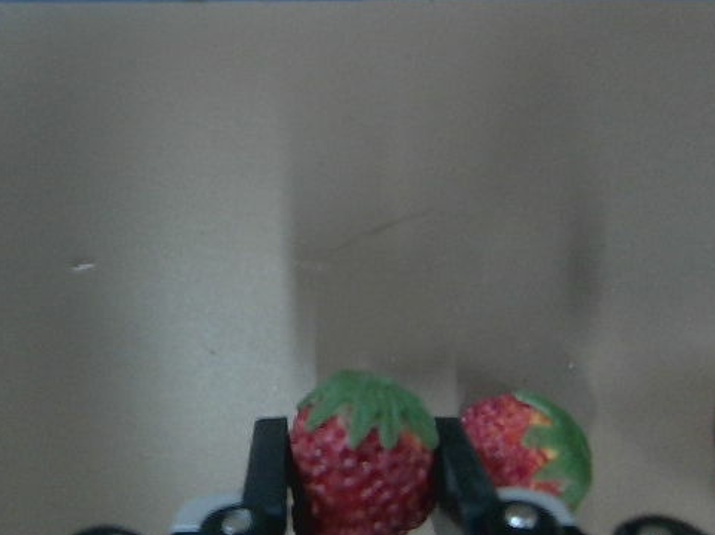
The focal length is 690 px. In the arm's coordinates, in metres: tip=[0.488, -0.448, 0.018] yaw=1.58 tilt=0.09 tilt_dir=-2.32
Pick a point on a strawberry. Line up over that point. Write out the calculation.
Strawberry: at (364, 437)
Where the gripper would land: (357, 461)
Offset right in the image ≈ 0.002 m
Offset up in the image ≈ 0.012 m
Image right, in the arm's axes = (cos(yaw), sin(yaw)) = (cos(1.58), sin(1.58)) = (-0.009, 1.000)
Image up, in the arm's axes = (-sin(yaw), cos(yaw)) = (-1.000, -0.009)
Move = offset right × image right + offset up × image up = 0.002 × (-0.009, 1.000) + 0.012 × (-1.000, -0.009) = (-0.012, 0.002) m
New position = tip + move = (0.488, -0.448) + (-0.012, 0.002) = (0.476, -0.446) m
Distance to move = √((-0.012)² + 0.002²) = 0.012 m
Already lined up (within 0.02 m)? 0.012 < 0.02, so yes
